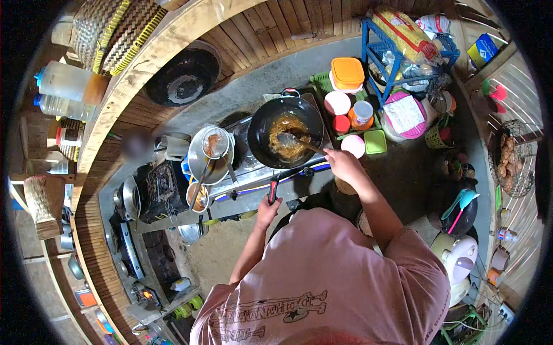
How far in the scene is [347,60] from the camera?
0.662 m

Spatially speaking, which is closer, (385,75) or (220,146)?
(385,75)

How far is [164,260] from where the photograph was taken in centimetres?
211.0

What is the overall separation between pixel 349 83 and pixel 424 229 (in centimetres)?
88.0

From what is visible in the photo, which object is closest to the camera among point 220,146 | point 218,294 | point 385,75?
point 218,294

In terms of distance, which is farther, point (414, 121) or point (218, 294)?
point (414, 121)

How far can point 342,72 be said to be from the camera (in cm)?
68.4

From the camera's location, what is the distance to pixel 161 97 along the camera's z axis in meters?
0.502

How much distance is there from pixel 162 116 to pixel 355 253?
1058 mm

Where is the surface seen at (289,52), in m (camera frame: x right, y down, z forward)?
(0.043, -0.552, 0.622)

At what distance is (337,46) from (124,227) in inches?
100.13

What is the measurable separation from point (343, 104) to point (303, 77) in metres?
0.279

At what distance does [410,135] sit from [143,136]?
4.426 feet

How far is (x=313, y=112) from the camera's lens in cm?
72.3

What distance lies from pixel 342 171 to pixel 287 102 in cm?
43.7

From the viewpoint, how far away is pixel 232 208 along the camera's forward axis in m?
1.013

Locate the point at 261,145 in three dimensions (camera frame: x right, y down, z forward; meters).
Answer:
(-0.074, -0.142, 0.733)

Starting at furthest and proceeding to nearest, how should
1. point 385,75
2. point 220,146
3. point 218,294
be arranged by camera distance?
point 220,146 > point 385,75 > point 218,294

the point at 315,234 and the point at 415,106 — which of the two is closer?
the point at 315,234

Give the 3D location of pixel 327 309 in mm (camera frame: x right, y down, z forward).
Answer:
(68, 184, 192)

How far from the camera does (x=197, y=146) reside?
0.858m

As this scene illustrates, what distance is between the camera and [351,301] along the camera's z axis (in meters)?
0.193

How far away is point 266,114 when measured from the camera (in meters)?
0.740
